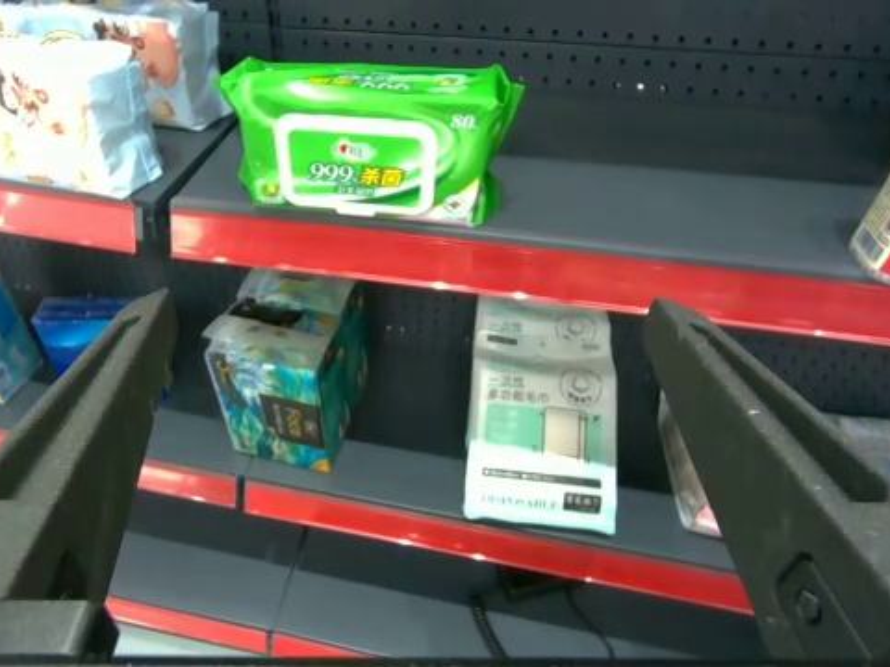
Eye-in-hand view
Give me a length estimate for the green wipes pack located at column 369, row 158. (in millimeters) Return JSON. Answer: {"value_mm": 179}
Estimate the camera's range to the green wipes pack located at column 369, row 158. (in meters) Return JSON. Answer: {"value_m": 0.426}
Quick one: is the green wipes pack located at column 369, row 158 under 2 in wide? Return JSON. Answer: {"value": false}
